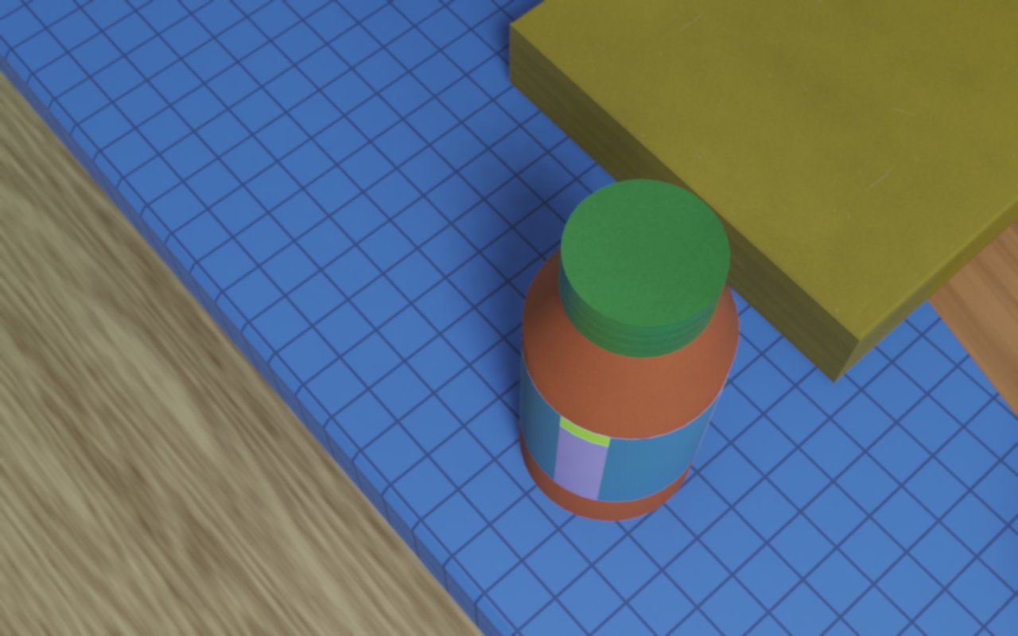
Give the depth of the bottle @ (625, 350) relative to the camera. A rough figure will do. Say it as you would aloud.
twenty-two centimetres
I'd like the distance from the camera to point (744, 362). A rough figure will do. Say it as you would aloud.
thirty-one centimetres
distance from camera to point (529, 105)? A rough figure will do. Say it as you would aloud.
thirty-five centimetres
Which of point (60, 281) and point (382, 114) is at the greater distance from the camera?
point (60, 281)
